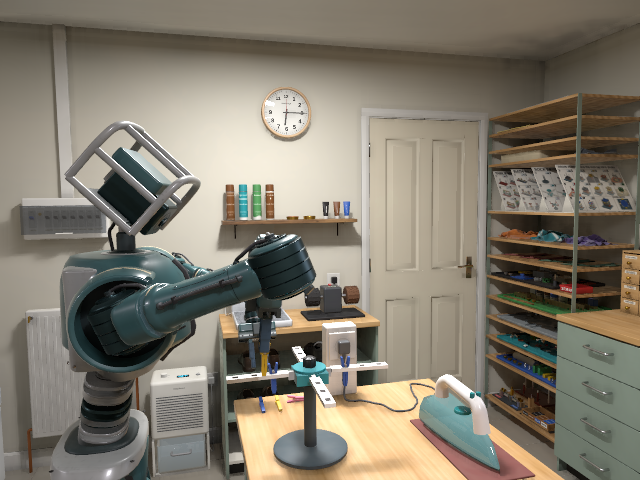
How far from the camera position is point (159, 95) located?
272.3 cm

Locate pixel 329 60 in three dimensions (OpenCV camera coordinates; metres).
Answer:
(0.058, -1.102, 2.952)

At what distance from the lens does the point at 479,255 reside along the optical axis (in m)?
3.302

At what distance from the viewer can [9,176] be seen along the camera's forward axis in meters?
2.566

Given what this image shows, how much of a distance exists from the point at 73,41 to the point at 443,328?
9.300 ft

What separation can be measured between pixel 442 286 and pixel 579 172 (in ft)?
3.713

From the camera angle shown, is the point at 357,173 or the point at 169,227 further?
the point at 357,173

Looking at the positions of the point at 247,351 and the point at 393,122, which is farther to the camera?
the point at 393,122

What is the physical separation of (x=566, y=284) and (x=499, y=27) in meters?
1.487

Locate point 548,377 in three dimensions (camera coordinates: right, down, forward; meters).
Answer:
(1.357, 0.816, 2.854)

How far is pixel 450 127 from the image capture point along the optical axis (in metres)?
3.191

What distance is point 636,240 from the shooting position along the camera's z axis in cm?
264.3

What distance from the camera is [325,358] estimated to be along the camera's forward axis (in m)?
1.489

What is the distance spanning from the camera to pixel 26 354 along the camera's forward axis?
2.649 m

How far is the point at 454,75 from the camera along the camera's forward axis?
10.395 ft

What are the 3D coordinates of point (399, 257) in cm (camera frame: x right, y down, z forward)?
(52.5, 11.5, 317.2)

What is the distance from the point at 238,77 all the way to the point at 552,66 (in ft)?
6.941

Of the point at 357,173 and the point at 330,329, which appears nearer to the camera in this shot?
the point at 330,329

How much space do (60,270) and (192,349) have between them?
2.814ft

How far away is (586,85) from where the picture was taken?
2.988 m

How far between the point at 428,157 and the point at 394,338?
1221 mm

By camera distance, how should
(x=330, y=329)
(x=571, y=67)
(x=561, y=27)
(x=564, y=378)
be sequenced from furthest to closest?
(x=571, y=67)
(x=561, y=27)
(x=564, y=378)
(x=330, y=329)

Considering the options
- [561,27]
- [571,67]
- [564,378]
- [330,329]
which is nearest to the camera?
[330,329]
